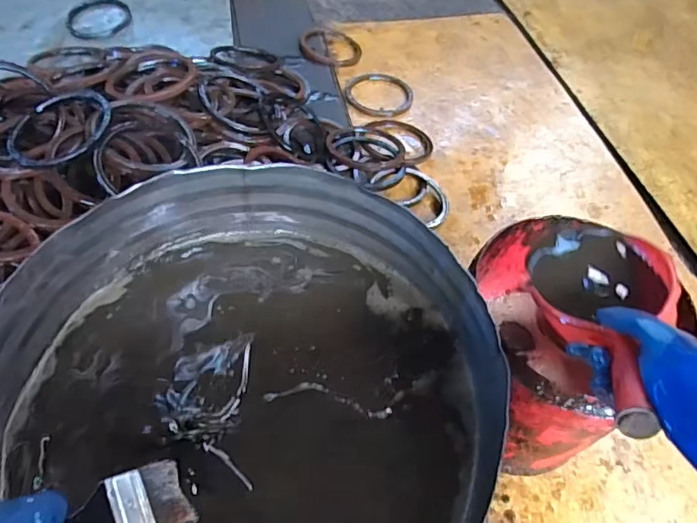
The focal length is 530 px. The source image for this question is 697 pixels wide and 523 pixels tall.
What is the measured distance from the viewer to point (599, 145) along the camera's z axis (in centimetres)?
136.2

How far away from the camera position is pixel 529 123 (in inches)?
56.79

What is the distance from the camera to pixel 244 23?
5.943 ft

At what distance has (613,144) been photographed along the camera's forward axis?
1366mm

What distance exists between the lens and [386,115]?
1.468 m

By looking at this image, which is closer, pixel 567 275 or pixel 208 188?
pixel 567 275

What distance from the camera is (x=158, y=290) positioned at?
0.750 meters

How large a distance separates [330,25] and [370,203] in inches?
48.89

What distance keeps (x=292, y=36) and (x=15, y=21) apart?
0.892 metres

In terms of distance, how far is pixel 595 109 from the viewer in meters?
1.472

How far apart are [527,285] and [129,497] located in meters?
0.478

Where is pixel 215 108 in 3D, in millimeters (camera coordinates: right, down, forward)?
(-300, -346, 1192)

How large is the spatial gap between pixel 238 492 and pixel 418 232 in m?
0.378

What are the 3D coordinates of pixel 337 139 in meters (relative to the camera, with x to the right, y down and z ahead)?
(-0.026, -0.301, 1.304)

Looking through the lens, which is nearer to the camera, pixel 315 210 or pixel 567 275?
pixel 567 275

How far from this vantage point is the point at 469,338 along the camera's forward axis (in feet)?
2.206

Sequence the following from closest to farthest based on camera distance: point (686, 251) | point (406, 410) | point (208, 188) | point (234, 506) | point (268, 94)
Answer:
point (234, 506), point (406, 410), point (208, 188), point (686, 251), point (268, 94)

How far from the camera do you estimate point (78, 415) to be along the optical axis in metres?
0.608

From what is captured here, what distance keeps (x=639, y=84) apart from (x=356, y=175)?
0.949m

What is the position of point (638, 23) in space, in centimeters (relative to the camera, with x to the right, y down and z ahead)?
(97.8, -80.2, 177.7)

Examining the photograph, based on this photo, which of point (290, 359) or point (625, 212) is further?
point (625, 212)

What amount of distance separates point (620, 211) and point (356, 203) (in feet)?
2.594

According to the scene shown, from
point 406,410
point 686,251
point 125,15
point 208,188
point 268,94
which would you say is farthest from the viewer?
point 125,15
